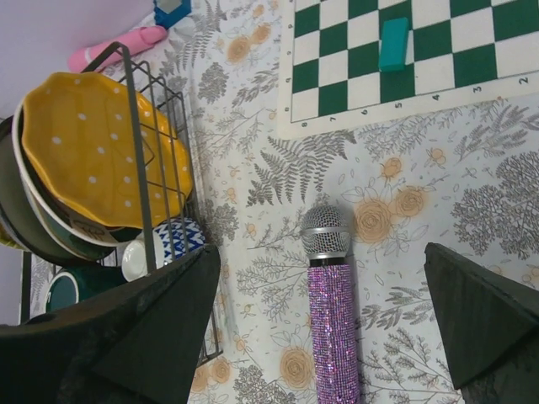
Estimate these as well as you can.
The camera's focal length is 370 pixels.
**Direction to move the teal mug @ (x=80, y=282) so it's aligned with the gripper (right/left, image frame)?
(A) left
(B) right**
B

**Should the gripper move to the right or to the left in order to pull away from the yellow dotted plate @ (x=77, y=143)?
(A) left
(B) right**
B

